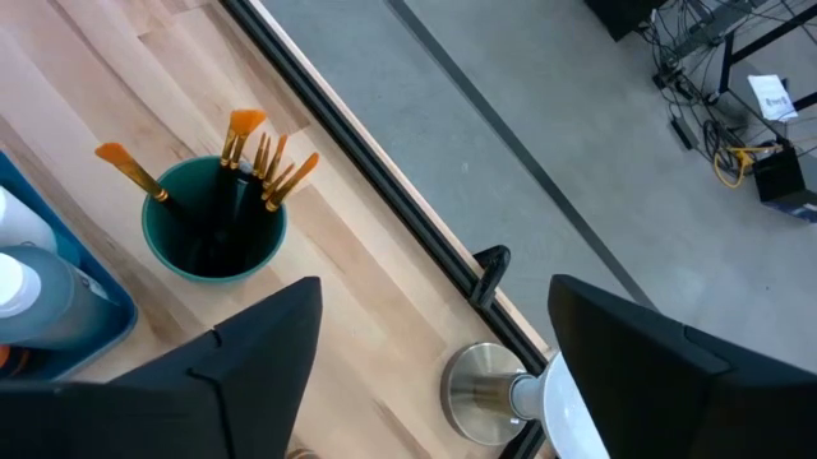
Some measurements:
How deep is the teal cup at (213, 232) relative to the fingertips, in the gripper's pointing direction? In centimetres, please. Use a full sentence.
The fingertips would draw even with the teal cup at (213, 232) after a forward move of 20 centimeters.
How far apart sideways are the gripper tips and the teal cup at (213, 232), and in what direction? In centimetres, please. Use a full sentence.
The lateral shift required before the jaws line up with the teal cup at (213, 232) is 16 centimeters to the left.
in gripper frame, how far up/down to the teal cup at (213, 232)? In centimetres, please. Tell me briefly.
Go 6 centimeters down.
